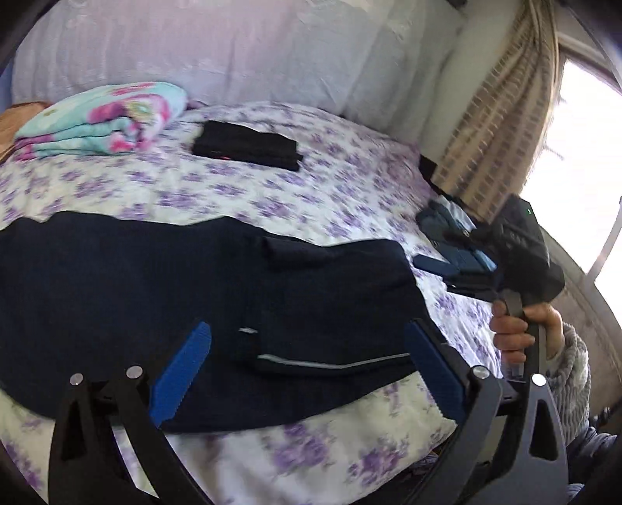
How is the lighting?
Daylight comes in from the right, where the window is overexposed.

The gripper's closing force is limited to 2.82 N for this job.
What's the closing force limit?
The closing force limit is 2.82 N.

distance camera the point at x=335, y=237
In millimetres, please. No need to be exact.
390

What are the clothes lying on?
Bed

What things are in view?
In view are dark garments, a folded colorful blanket, a floral sheet, a patterned curtain, a window, and a hand holding a black gripper device, with blue-tipped gripper jaws in the foreground.

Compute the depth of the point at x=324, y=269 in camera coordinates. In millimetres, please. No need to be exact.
270

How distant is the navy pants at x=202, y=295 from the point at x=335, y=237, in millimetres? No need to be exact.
249

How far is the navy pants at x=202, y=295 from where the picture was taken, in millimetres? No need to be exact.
191

